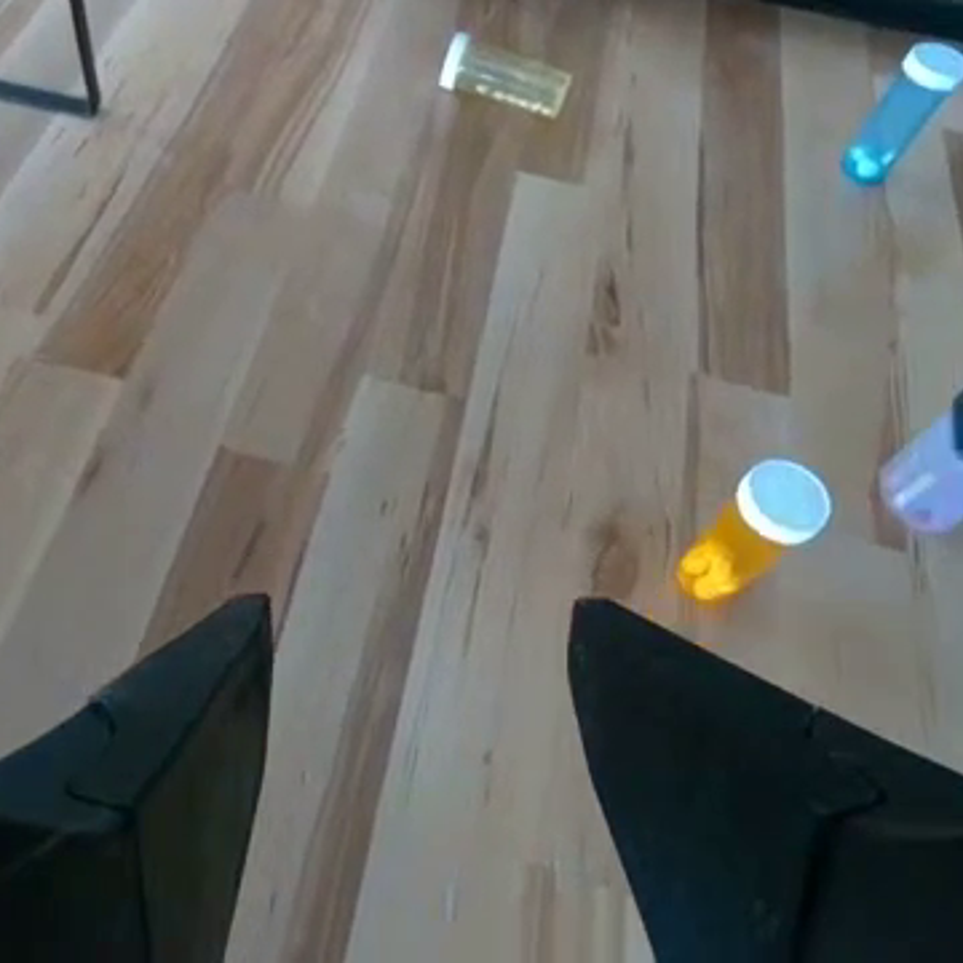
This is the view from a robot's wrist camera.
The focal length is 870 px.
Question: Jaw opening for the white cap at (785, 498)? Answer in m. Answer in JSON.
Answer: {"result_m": 0.027}

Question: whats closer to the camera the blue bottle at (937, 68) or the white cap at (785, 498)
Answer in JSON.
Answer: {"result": "white cap"}

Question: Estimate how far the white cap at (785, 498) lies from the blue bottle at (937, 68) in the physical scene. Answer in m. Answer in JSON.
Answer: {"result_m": 0.262}

